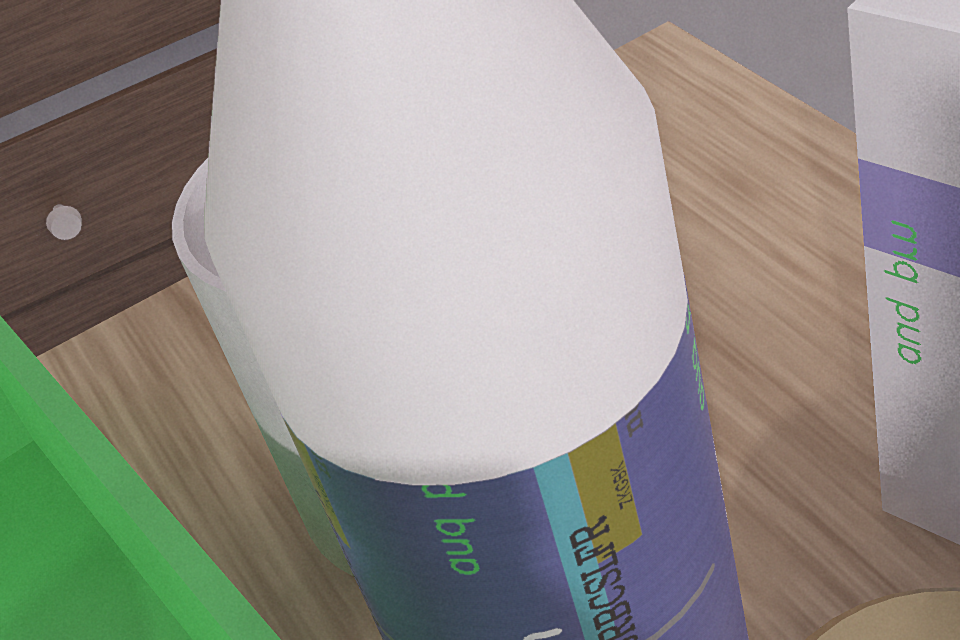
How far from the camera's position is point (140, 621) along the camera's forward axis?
42.9 cm

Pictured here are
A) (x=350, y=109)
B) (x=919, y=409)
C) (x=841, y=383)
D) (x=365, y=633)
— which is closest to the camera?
(x=350, y=109)

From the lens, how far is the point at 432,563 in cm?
25.6

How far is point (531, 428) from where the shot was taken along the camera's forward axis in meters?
0.23

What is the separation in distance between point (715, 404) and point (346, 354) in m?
0.24

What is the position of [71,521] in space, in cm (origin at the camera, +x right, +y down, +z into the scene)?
(-12.8, 6.3, 46.6)

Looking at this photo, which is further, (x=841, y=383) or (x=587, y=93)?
(x=841, y=383)

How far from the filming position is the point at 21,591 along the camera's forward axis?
1.471 ft

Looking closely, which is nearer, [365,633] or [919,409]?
[919,409]

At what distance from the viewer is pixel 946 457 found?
14.53 inches

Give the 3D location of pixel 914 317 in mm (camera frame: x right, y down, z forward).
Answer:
(100, -1, 344)

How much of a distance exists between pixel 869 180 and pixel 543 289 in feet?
0.44

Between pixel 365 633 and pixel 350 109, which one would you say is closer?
pixel 350 109

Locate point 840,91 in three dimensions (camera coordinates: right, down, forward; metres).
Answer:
(0.421, -0.267, 1.737)

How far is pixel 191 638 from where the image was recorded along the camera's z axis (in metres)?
0.42

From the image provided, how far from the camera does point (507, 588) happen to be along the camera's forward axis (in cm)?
25.7

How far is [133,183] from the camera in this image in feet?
4.02

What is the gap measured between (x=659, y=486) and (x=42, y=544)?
26.6 cm

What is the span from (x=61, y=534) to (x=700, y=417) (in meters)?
0.26

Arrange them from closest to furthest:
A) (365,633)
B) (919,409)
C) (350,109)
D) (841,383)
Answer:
1. (350,109)
2. (919,409)
3. (365,633)
4. (841,383)

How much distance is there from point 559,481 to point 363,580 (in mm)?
56

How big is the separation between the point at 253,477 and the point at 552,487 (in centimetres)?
24.0

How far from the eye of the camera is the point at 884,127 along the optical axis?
31.3 cm
